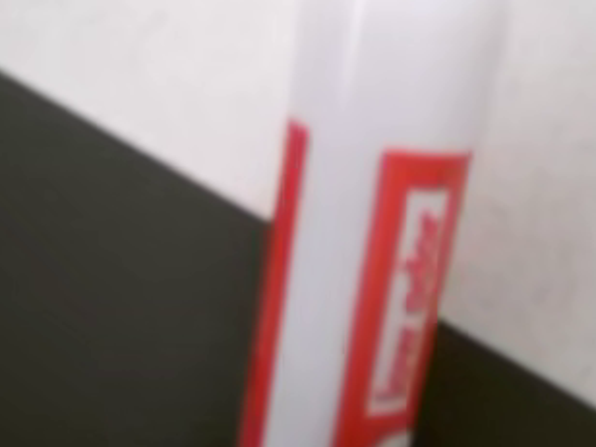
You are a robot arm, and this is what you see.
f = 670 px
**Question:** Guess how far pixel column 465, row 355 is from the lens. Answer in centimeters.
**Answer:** 7.4cm

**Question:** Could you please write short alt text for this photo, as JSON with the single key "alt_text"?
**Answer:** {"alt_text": "Blurry close-up of a white cylindrical object with a printed label, in front of a dark and a pale surface"}

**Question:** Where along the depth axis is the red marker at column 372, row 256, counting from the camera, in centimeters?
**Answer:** 4.8cm

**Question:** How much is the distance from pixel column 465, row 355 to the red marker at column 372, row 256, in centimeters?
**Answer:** 3.1cm

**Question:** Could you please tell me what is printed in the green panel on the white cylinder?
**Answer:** The panel is red, not green; it reads "low odor".

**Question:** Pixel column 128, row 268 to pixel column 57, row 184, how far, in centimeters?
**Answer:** 1.1cm

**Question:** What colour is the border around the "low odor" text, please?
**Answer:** Red.

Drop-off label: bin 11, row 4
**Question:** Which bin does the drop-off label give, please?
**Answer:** Bin 11.

